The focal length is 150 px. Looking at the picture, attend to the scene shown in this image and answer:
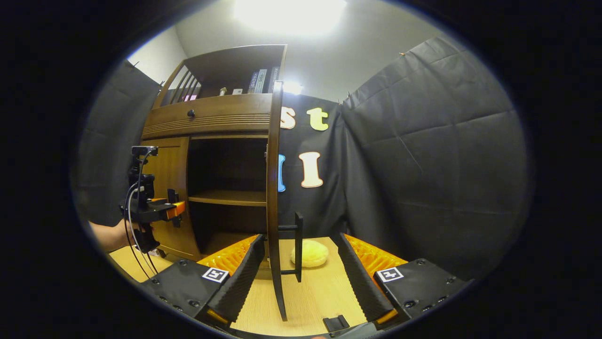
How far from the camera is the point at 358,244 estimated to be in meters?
0.119

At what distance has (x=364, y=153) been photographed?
1.021 metres

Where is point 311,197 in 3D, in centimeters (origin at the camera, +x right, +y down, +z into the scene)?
(7.4, 22.0, 116.3)

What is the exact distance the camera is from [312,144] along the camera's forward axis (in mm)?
1208

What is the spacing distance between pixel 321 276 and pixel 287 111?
133.2 centimetres

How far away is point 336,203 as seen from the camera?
119.3 cm

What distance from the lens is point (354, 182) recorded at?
3.460 feet

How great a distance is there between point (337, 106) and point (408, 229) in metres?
1.336

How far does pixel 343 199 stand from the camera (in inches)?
46.60

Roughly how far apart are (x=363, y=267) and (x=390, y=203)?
2.806 ft

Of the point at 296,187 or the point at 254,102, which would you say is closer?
the point at 254,102

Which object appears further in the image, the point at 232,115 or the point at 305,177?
the point at 305,177

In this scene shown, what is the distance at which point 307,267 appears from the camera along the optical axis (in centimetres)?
57.8

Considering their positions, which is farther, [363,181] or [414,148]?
[363,181]

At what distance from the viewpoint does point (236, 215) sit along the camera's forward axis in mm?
738

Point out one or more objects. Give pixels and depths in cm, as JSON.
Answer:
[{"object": "yellow puff", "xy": [309, 253], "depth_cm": 56.6}]

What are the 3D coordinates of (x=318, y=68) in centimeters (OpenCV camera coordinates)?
(17.5, -128.8, 127.6)

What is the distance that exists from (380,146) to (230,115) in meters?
0.854
